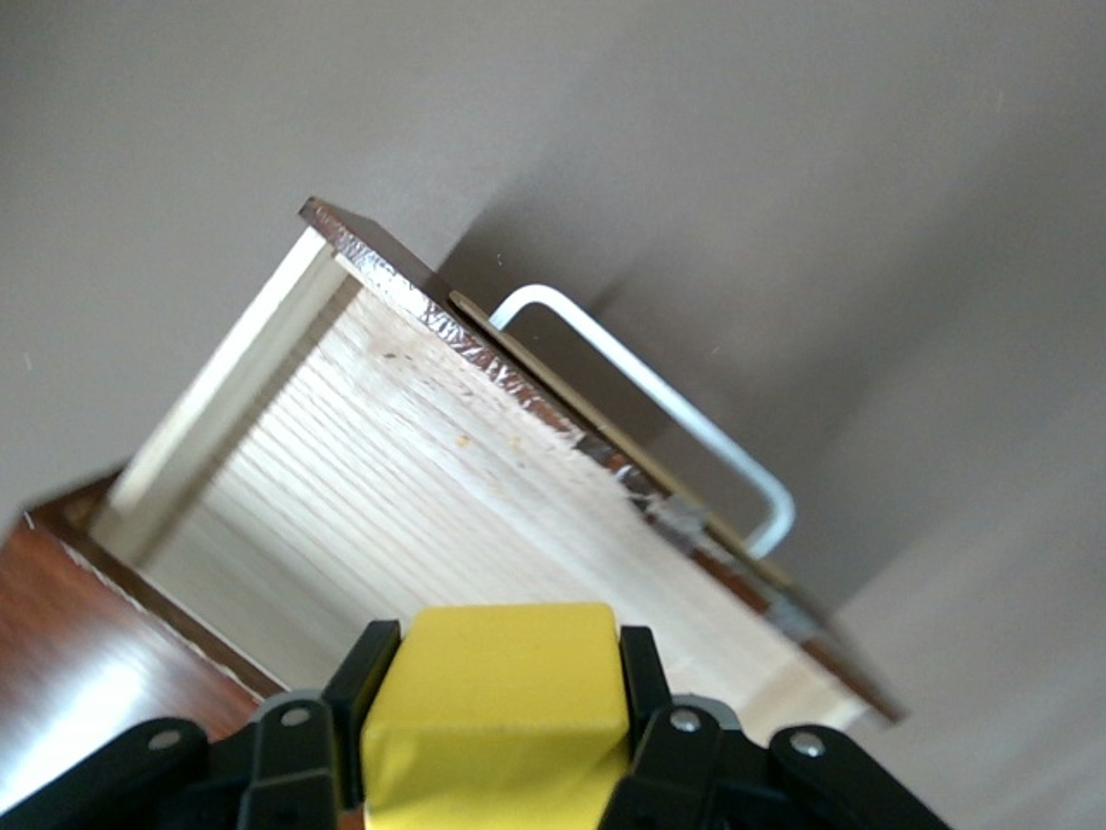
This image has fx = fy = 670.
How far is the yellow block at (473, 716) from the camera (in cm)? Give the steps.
Physical size ≈ 4.6 cm
Edge pixels: (368, 718), (625, 715)
Size in the image = √((625 - 368)² + (718 - 715)²) = 257 px
Distance = focal length × physical size / size in the image = 670 × 4.6 / 257 = 12.0 cm
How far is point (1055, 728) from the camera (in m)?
0.460
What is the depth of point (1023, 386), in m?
0.410
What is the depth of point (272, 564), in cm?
36.1
